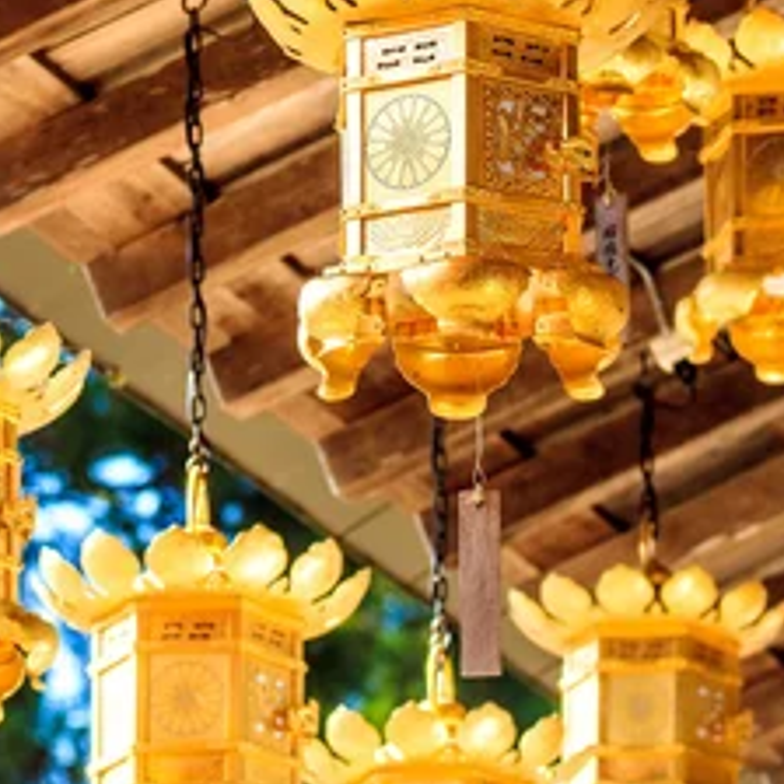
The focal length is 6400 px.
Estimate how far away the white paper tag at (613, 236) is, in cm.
931.4
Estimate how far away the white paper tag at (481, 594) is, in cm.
993.5
